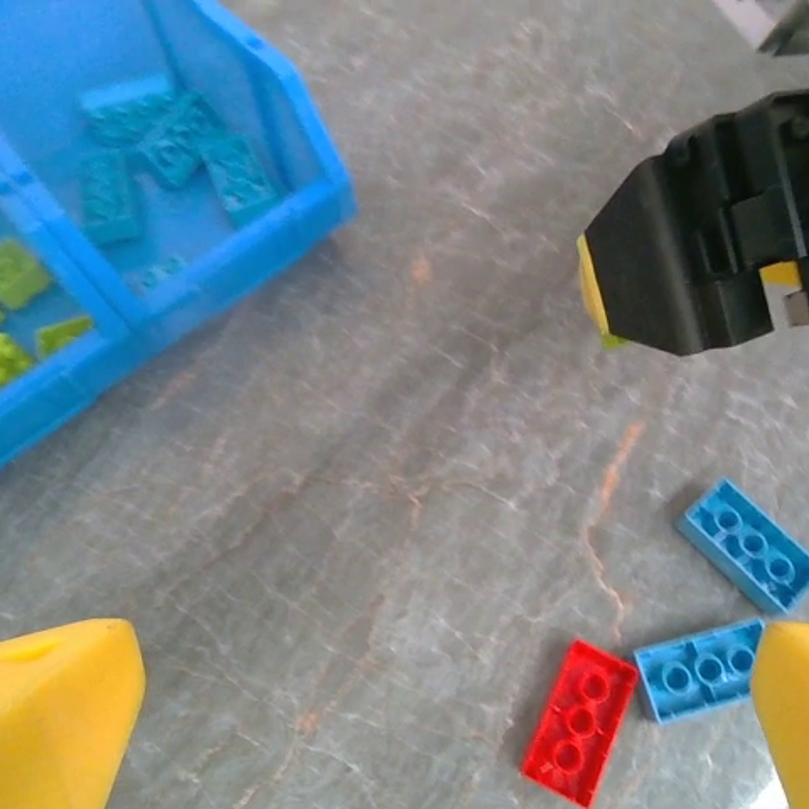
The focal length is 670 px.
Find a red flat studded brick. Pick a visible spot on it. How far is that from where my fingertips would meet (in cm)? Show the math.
Where the fingertips would meet: pixel (445, 651), depth ~ 9.4 cm
Red flat studded brick: pixel (578, 735), depth ~ 29.5 cm
Ahead = object depth - fingertip depth = 29.5 - 9.4 = 20.1 cm
Right of the fingertips ~ 6.3 cm
Down from the fingertips ~ 11.3 cm
Distance = sqrt(ahead**2 + right**2 + down**2) = sqrt(20.1**2 + 6.3**2 + 11.3**2) = 23.9 cm
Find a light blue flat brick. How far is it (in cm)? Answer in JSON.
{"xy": [701, 669], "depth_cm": 30.9}
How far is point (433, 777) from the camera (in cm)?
30.8
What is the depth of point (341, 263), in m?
0.437
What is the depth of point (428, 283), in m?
0.427
